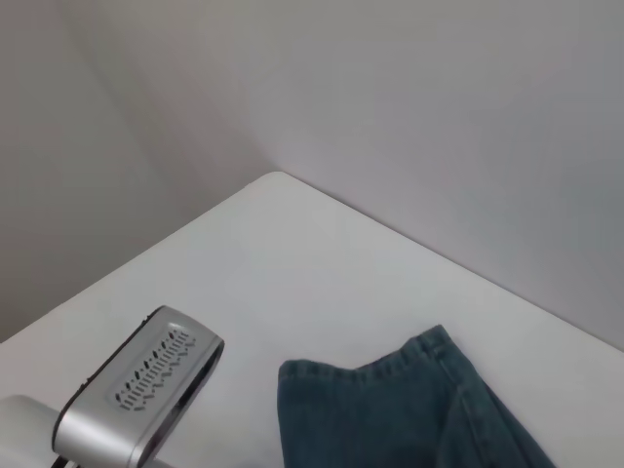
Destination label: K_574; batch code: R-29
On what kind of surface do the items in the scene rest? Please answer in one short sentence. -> They rest on a plain white flat surface that looks like a tabletop.
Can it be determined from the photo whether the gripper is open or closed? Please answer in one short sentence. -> It cannot be determined, because only one gripper part is clearly visible at the lower left.
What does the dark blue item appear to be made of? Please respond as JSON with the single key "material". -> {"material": "fabric"}
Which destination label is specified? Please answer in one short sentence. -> The specified destination label is K_574.
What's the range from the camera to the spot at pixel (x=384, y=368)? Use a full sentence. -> Looking through the camera, the spot at pixel (x=384, y=368) is about 21.4 inches away.
